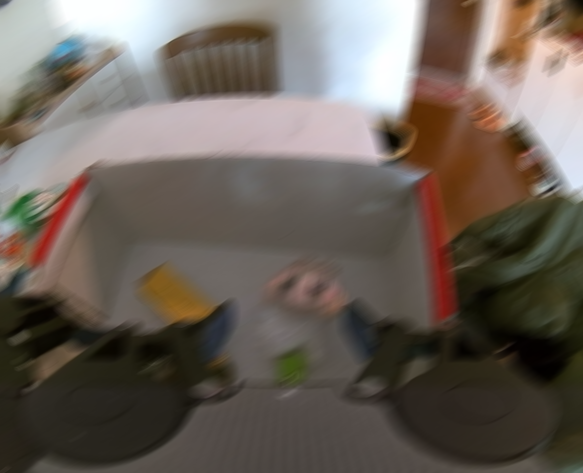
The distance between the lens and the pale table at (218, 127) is 373 mm.
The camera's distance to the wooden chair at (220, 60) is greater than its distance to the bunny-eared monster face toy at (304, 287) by 724 mm.
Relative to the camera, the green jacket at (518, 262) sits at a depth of 358 mm.
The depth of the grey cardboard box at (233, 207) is 209 mm.
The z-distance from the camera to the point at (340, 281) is 232 mm.
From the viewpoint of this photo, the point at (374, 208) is 186 mm away.
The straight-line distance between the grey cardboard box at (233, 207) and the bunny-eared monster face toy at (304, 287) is 98 mm.
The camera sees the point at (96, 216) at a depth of 211 mm.
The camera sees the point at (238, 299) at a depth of 230 mm.
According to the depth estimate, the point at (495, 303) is 409 mm from the camera.
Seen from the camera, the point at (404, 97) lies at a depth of 996 mm.
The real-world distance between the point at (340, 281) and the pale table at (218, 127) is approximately 290 mm.
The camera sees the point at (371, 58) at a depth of 872 mm.
